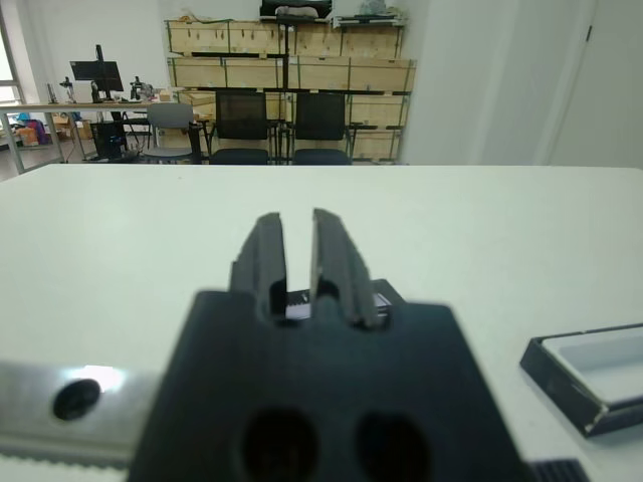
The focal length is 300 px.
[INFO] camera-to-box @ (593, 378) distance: 0.16 meters.
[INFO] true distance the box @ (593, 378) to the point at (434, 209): 0.29 meters.
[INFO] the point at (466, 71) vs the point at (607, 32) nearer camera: The point at (607, 32).
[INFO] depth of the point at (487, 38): 2.46 meters.
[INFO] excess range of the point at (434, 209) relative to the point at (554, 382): 0.26 meters.
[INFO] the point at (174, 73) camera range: 2.75 meters.
